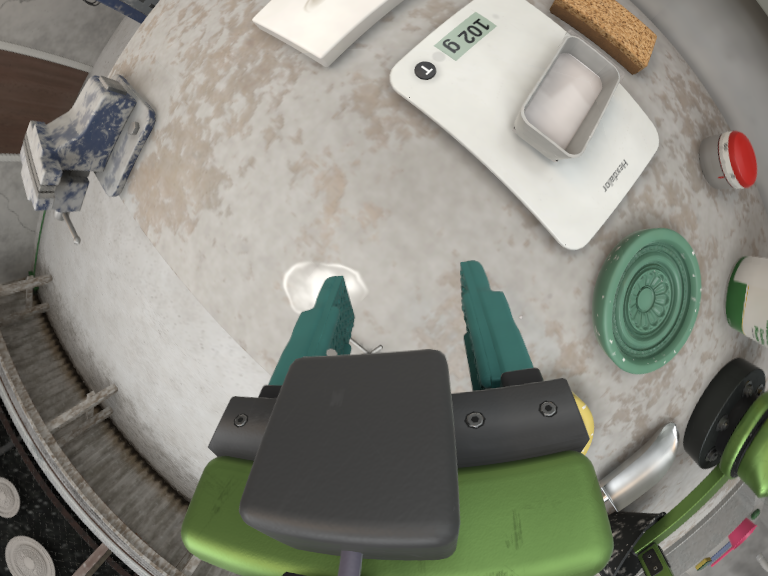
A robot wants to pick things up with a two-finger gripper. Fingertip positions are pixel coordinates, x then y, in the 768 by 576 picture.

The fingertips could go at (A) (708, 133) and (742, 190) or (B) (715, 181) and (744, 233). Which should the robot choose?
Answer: A

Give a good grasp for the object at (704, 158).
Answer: [[718, 124], [734, 198]]

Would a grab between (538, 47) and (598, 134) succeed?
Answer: Yes

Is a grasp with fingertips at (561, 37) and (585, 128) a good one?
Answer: No

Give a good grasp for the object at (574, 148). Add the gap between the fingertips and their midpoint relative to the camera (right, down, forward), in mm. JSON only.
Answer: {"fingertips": [[521, 76], [596, 133]], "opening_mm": 76, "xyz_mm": [142, -148, 185]}

